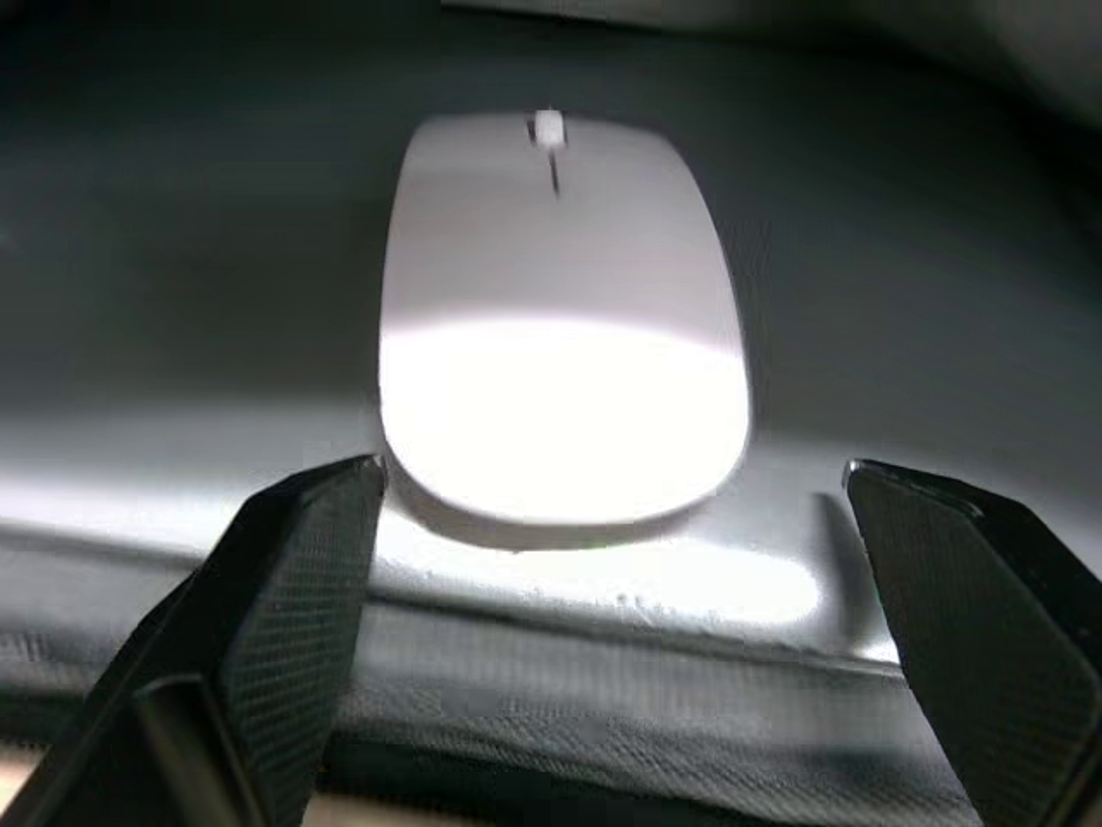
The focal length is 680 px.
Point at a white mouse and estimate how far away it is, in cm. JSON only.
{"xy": [558, 319], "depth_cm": 10.0}
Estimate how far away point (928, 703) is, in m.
0.080
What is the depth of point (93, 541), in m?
0.099
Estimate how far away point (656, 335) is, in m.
0.101
